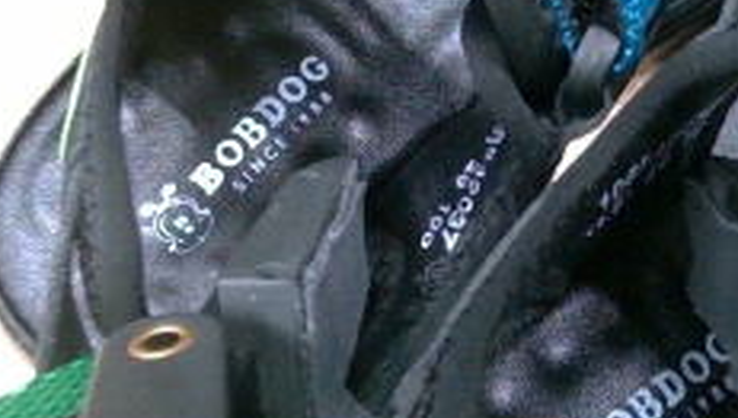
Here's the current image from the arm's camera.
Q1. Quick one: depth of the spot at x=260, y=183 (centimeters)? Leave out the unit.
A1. 12.2

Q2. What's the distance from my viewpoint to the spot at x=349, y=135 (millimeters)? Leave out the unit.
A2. 127

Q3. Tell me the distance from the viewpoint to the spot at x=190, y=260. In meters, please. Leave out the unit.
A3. 0.117

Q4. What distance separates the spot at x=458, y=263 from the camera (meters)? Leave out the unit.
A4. 0.103

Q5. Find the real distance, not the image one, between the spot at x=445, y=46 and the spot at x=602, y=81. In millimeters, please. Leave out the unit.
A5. 55

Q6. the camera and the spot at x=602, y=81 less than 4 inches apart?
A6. yep

